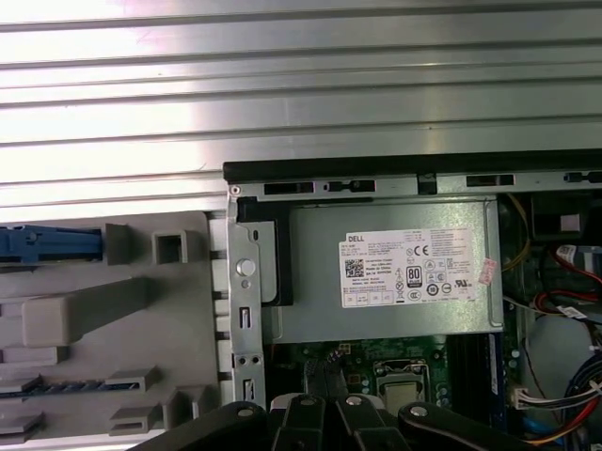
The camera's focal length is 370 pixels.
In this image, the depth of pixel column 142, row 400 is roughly 13.9 inches.
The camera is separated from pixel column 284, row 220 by 7.9 inches.
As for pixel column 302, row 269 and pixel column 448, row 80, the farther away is pixel column 448, row 80.
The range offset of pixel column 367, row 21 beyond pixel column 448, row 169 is 6.8 inches.
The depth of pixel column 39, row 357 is 13.5 inches.
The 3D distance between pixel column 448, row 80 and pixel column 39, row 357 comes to 18.8 inches.
